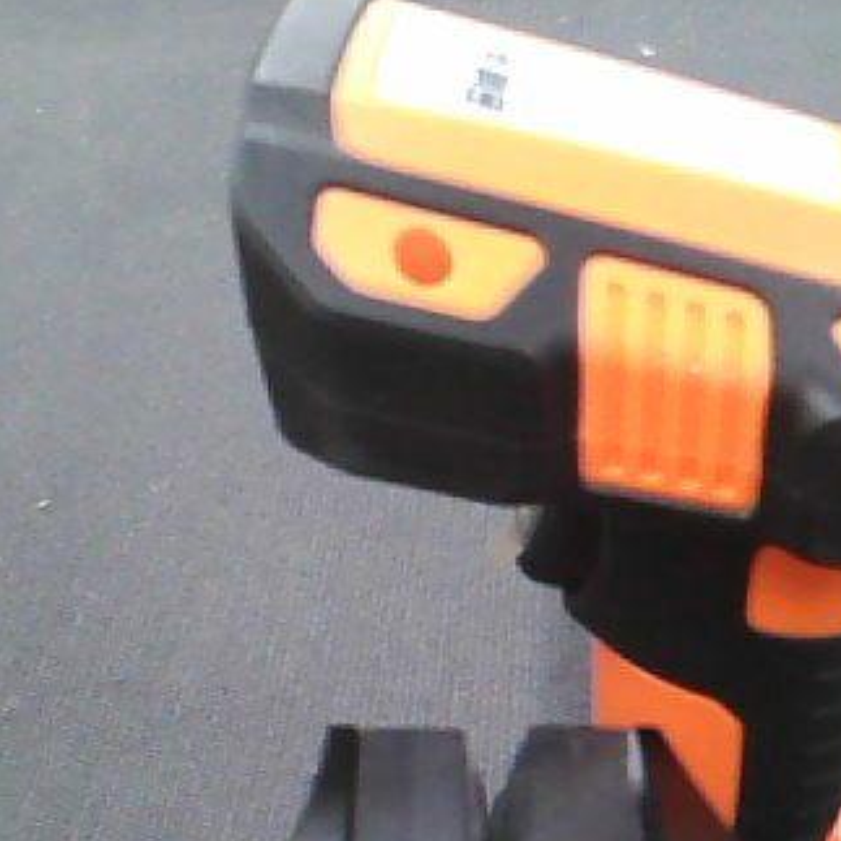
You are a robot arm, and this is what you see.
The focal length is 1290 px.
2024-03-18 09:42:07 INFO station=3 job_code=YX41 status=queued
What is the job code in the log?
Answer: It's YX41.
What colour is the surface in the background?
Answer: The background surface is dark grey.
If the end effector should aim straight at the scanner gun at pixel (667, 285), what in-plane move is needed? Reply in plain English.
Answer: Approximately 1.8 cm to the right and 4.1 cm up.
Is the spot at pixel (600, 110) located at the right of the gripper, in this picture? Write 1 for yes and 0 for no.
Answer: 1
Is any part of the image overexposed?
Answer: Yes, the top of the handheld device.
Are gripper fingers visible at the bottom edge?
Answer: Yes, they are.
